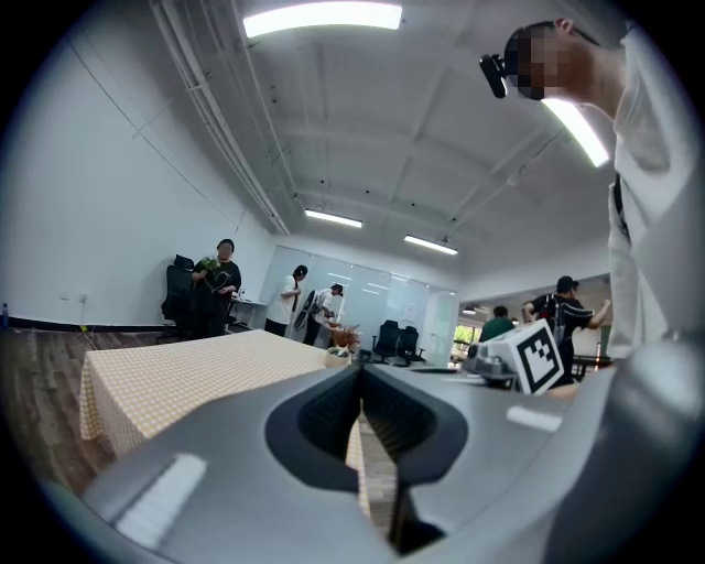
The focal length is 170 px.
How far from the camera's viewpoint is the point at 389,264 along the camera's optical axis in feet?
14.284

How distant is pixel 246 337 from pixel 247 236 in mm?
3139

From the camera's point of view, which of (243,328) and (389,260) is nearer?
(243,328)

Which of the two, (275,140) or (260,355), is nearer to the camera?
(260,355)

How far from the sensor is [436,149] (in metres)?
2.057

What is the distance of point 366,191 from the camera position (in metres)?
3.478

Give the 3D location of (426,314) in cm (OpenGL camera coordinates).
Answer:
(191.7, -89.3, -417.9)

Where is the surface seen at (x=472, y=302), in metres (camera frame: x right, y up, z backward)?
(3.277, -0.599, -4.077)

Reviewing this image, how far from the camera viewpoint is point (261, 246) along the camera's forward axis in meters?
3.866

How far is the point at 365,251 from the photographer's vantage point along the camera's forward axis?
14.329ft

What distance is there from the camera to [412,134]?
192.6 cm

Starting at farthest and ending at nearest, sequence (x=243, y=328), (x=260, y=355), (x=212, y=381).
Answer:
(x=243, y=328) > (x=260, y=355) > (x=212, y=381)

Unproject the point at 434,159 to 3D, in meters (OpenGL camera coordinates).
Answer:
(1.249, 1.912, -2.116)

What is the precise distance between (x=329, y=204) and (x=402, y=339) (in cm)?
380.4

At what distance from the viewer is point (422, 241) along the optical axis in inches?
126.23

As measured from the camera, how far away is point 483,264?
12.484 feet

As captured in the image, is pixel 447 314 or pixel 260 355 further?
pixel 447 314

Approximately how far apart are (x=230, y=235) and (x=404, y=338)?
14.446 feet

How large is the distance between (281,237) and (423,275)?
403.7cm

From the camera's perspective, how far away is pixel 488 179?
2.104m

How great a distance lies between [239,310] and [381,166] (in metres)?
4.171

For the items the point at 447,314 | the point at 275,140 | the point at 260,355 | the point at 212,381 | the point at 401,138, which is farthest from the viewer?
the point at 447,314

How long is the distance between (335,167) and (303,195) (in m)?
1.205
